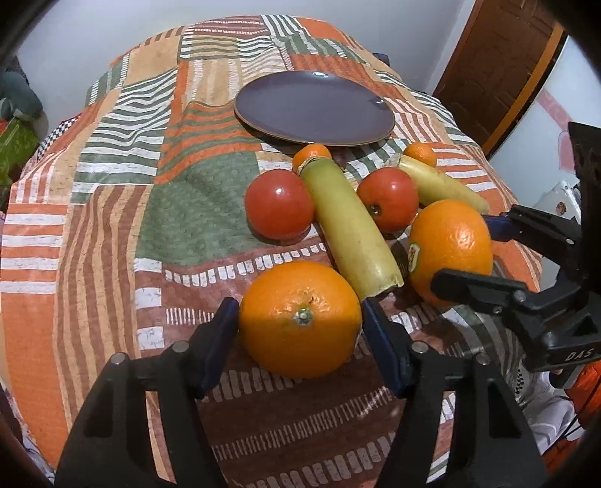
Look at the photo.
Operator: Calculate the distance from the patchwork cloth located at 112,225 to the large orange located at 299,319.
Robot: approx. 156 millimeters
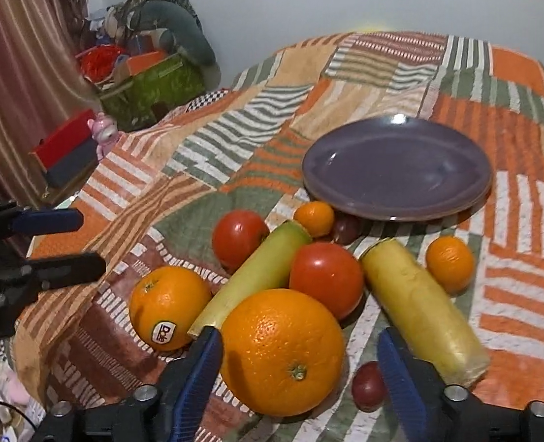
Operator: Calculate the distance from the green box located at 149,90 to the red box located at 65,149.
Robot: approx. 615 millimeters
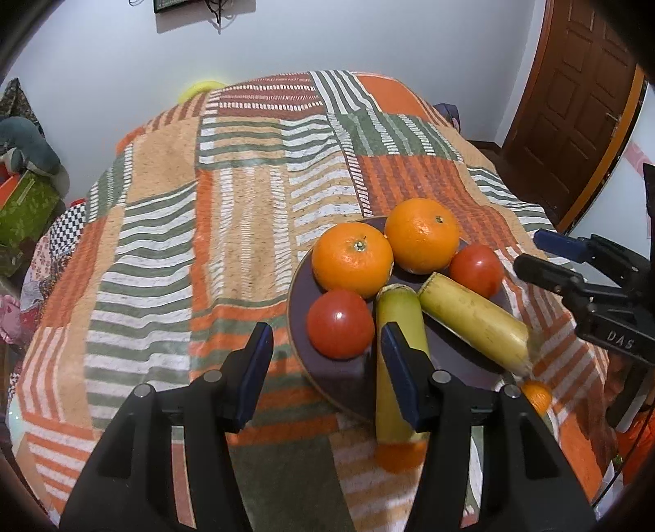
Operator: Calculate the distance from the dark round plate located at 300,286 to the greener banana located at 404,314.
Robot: approx. 84 millimeters
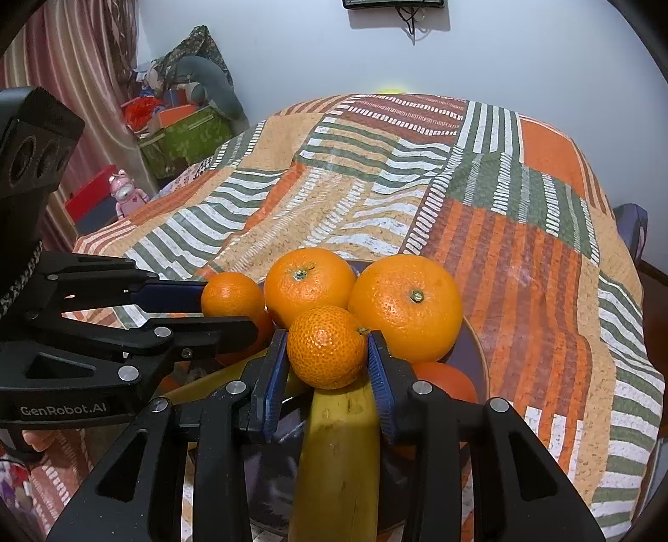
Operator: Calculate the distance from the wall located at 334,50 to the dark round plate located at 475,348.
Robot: approx. 1243 millimeters
